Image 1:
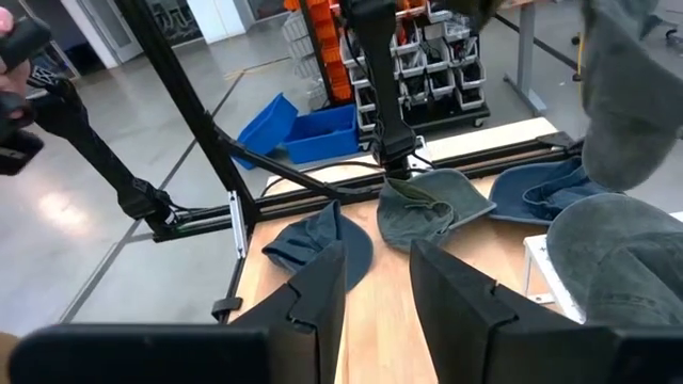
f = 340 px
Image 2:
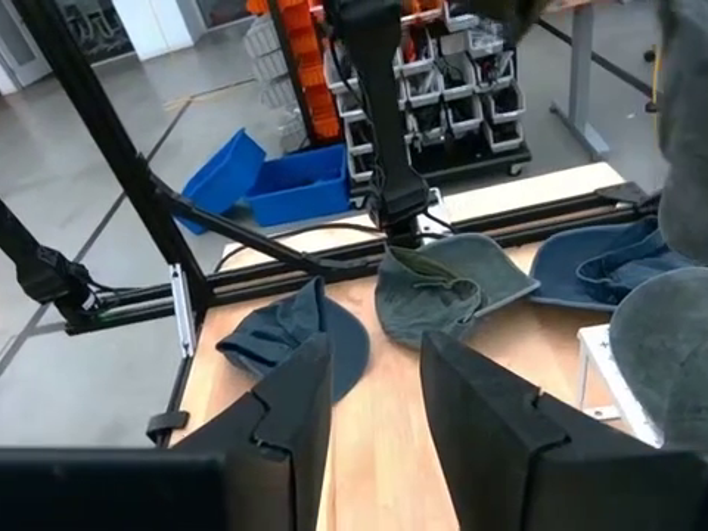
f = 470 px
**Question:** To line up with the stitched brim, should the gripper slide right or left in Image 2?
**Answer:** right

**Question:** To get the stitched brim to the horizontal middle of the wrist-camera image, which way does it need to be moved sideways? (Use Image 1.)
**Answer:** left

